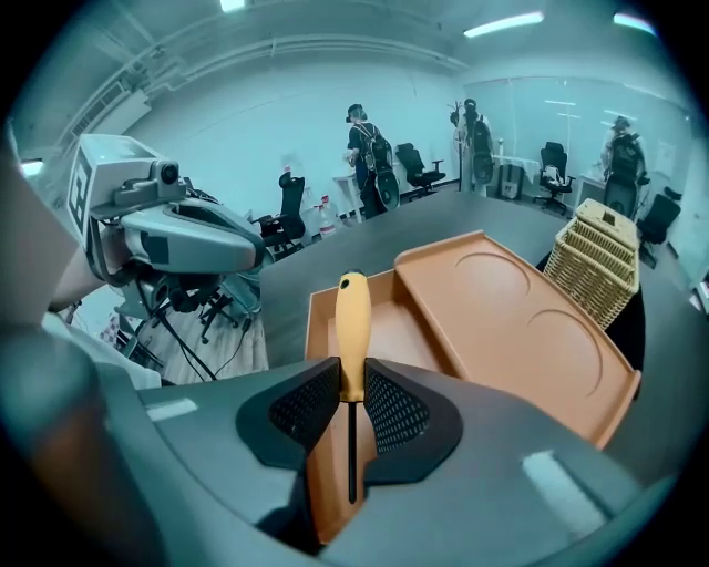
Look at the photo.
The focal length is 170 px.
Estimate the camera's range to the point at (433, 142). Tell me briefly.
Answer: The point at (433, 142) sits about 2.63m away.
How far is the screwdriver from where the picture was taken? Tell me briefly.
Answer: Somewhere near 0.11m.
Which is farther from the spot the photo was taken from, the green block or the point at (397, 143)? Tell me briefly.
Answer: I can't spot any green block.
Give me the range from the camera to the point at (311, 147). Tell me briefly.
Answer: Approximately 2.05m.
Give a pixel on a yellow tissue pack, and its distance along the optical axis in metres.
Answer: I can't spot any yellow tissue pack.
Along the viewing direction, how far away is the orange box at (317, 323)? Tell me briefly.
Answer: I'd say 0.20m.
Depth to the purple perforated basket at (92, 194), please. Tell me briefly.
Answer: I don't see the purple perforated basket anywhere in the frame.
